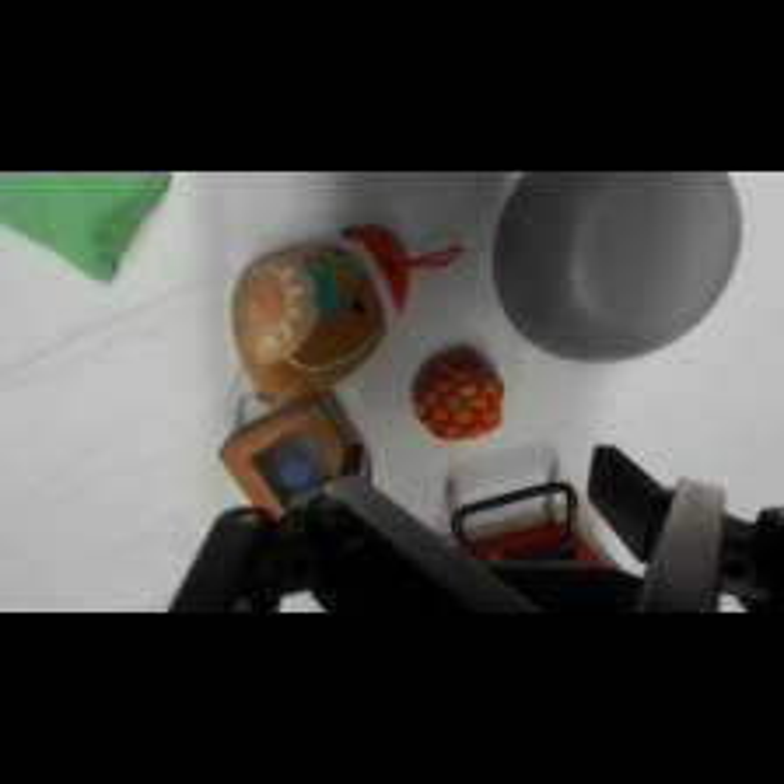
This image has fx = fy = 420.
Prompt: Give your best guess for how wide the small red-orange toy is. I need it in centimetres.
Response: Probably around 6.4 cm.

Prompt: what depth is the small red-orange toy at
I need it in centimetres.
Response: Maybe 30.7 cm.

